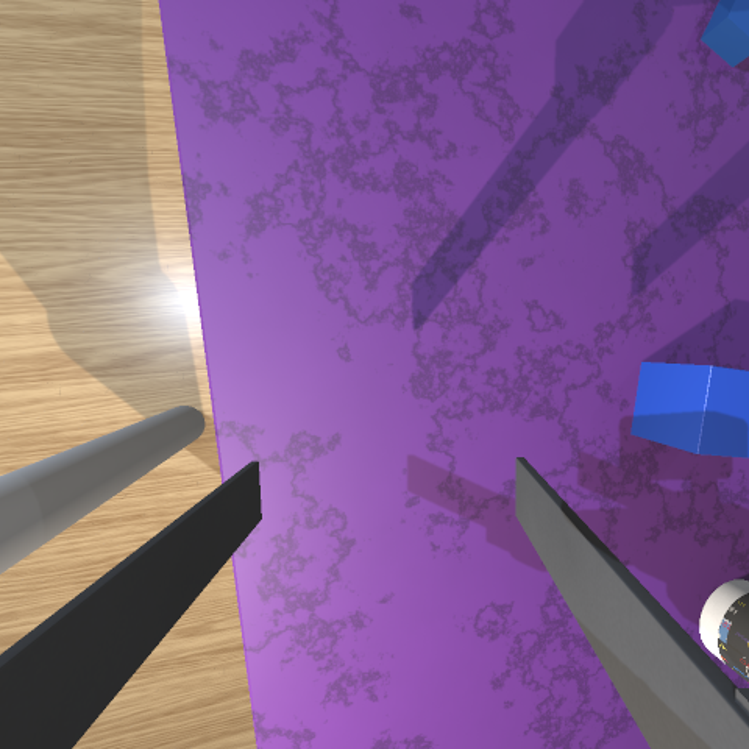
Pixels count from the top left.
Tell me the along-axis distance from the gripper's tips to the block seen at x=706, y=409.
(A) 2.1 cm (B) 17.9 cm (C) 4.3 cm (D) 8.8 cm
D
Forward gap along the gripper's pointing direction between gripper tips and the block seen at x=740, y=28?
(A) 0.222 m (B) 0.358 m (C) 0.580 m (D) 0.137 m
D
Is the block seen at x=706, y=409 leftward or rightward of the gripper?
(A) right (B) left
A
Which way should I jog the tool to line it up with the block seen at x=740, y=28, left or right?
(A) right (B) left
A
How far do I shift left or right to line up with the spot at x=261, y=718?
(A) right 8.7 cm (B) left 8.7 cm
B
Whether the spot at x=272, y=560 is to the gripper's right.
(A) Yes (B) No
B
